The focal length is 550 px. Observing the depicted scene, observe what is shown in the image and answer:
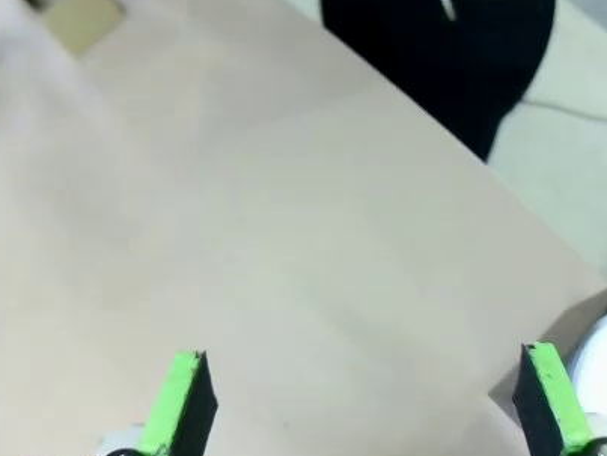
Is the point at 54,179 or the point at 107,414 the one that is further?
the point at 54,179

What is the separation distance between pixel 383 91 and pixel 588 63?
4.342 ft

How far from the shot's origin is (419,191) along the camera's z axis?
20.54 inches

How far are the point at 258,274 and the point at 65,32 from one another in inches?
14.06

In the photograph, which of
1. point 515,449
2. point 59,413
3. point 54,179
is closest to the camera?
point 515,449

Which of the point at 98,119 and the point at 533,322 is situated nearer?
the point at 533,322

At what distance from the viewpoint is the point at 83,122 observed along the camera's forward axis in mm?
581

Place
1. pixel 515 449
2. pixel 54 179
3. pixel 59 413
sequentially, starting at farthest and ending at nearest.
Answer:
pixel 54 179, pixel 59 413, pixel 515 449

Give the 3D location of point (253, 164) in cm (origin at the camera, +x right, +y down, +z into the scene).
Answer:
(-5.0, -6.3, 54.5)

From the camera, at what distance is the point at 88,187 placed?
1.826 feet

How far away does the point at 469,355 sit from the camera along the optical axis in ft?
1.545

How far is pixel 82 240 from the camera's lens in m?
0.539

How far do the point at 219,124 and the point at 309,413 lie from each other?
30.2 centimetres

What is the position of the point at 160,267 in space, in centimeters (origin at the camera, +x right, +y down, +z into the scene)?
(-14.0, 3.8, 52.3)

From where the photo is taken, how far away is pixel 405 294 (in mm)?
493

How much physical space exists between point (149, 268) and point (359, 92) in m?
0.277

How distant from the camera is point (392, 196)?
523 mm

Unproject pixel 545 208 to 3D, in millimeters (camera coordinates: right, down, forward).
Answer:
(662, -54, 1407)

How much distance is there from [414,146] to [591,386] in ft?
0.979

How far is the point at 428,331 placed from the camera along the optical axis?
1.580 ft

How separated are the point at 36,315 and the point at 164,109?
257 millimetres

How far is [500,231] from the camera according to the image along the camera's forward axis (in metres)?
0.503
